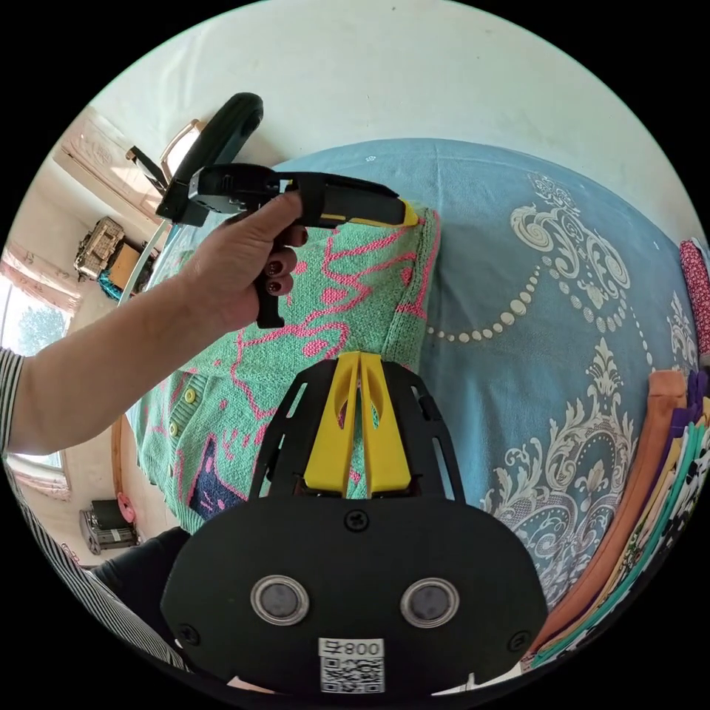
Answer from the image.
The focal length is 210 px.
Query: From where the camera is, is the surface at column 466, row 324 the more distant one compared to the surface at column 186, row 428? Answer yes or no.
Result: no
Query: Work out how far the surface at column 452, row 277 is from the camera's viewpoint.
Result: About 22.3 centimetres from the camera.
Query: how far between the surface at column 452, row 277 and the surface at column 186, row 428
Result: Estimated: 44.1 centimetres.
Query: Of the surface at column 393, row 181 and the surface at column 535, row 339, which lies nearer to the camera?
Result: Closer: the surface at column 535, row 339
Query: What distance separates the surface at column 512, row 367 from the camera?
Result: 18.0 centimetres or so.
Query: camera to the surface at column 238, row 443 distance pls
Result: Looks like 23.2 centimetres.
